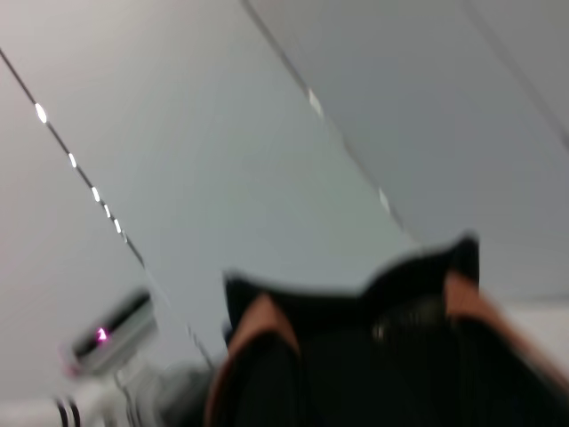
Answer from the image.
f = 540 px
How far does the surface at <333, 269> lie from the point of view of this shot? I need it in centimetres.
89.2
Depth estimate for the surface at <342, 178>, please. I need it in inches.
36.4
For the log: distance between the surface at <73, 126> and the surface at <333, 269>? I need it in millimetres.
467
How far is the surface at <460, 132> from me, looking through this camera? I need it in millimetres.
691
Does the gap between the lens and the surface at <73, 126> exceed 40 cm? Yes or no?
Yes
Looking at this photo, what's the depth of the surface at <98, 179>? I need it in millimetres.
825
